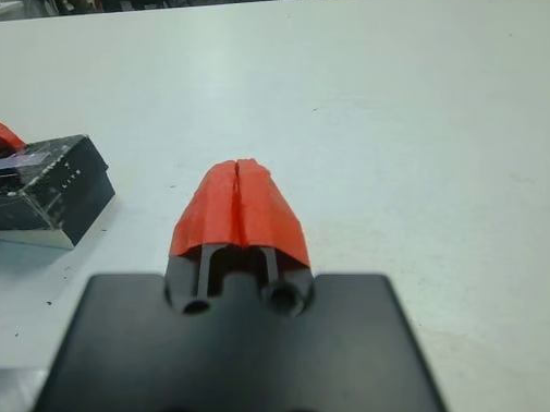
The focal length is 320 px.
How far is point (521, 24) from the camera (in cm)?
36.1
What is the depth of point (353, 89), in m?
0.280
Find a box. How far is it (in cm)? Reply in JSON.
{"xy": [39, 194], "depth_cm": 15.7}
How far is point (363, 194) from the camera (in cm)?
18.0
